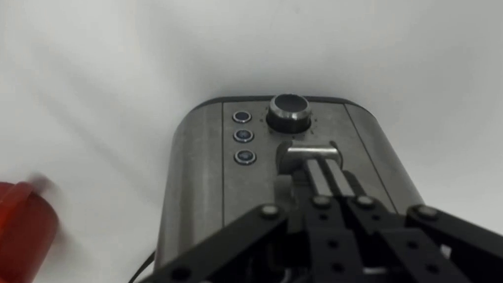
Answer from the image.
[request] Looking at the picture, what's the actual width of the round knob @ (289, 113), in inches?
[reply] 1.0 inches
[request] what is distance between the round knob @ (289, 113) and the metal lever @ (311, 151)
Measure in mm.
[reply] 34 millimeters
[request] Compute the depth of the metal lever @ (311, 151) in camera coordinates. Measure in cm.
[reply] 17.4 centimeters
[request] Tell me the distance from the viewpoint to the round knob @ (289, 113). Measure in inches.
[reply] 7.8 inches
